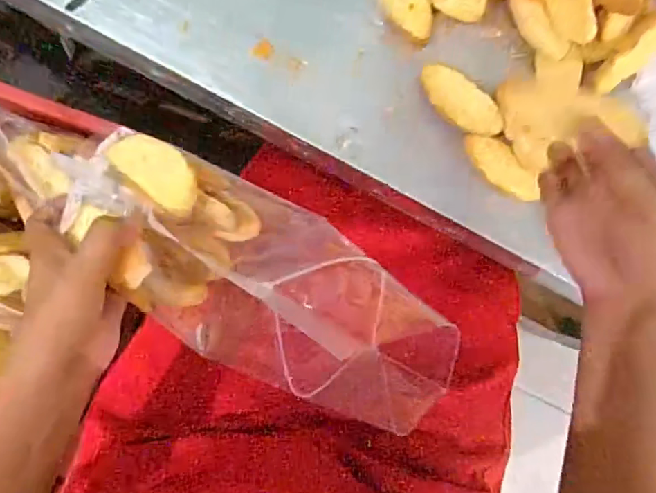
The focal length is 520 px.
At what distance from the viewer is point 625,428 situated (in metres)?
0.344

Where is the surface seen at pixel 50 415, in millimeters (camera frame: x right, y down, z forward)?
(-172, 105, 323)

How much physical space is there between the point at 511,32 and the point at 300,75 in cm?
19.5

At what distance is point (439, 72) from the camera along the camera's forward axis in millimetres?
452

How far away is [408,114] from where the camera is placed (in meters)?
0.467

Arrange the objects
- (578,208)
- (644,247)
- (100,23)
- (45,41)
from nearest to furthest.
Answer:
1. (644,247)
2. (578,208)
3. (100,23)
4. (45,41)

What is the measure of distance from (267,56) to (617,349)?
1.178 ft

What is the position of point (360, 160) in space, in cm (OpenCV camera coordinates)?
(2.9, -7.7, 46.2)

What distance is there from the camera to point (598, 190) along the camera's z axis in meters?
0.344

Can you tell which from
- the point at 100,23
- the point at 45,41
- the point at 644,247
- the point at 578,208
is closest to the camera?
the point at 644,247

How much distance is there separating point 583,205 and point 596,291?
5.9 centimetres

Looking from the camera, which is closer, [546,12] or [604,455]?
[604,455]

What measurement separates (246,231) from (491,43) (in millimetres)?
285

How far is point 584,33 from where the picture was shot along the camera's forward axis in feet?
1.465

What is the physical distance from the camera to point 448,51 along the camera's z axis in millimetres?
467

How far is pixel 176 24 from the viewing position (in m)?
0.448

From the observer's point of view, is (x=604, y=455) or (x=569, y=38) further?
(x=569, y=38)

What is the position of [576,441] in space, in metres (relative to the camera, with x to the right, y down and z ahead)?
(0.174, 0.137, 0.365)

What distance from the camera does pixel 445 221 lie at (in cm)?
48.7

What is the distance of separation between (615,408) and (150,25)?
1.524 ft

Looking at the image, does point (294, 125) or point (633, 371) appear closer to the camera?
point (633, 371)

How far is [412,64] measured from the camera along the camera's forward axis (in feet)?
1.516

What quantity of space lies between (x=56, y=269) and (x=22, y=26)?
33.4 centimetres
